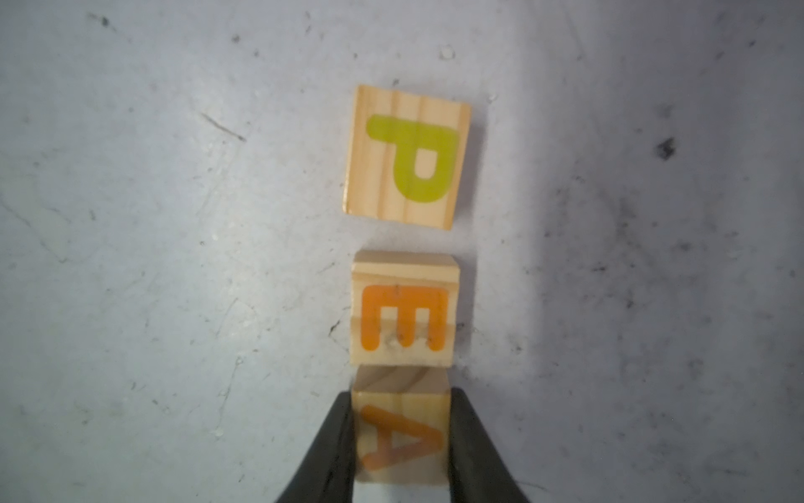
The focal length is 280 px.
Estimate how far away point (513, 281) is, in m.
0.093
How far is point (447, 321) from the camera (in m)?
0.080
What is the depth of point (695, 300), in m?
0.096
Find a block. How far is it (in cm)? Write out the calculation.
Pixel: (408, 130)
Opposite edges: (349, 148), (462, 167)
Size in pixels = √((462 − 349)² + (167 − 148)²) = 115 px
Real size ≈ 2.9 cm
Distance from the camera = focal length × real size / size in pixels = 280 × 2.9 / 115 = 7.1 cm
